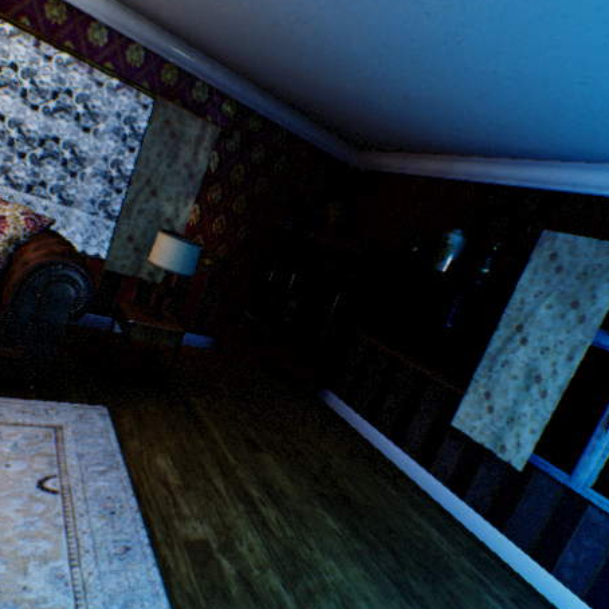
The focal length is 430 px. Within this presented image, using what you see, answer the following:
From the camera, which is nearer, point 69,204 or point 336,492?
point 336,492

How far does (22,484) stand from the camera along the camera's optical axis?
87.4 inches

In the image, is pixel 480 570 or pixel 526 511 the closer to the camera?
pixel 480 570

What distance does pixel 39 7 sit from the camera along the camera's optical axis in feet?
12.4

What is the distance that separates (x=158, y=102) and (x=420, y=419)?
420 cm

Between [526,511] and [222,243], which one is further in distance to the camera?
[222,243]

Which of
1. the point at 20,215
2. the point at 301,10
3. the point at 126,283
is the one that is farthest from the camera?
the point at 126,283

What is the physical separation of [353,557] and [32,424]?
7.44 ft

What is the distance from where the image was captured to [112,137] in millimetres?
4467

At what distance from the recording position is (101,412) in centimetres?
320

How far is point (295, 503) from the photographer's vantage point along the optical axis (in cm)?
310

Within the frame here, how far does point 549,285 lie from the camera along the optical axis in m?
3.61

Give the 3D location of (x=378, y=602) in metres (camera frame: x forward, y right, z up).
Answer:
(2.47, 0.43, -1.74)

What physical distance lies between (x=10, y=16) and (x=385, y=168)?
4103 mm

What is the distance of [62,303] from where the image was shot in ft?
9.91

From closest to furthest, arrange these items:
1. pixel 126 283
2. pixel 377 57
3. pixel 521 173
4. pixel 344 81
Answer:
pixel 377 57 < pixel 344 81 < pixel 521 173 < pixel 126 283

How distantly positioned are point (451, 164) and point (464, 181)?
0.26 meters

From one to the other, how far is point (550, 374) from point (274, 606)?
104 inches

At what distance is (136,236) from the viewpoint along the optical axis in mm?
4714

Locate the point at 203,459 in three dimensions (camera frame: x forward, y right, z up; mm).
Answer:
(3185, -768, -1170)

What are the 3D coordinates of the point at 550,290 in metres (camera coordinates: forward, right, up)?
(3.58, 2.01, 0.11)

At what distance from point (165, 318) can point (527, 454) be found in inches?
131

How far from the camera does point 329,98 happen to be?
4382mm
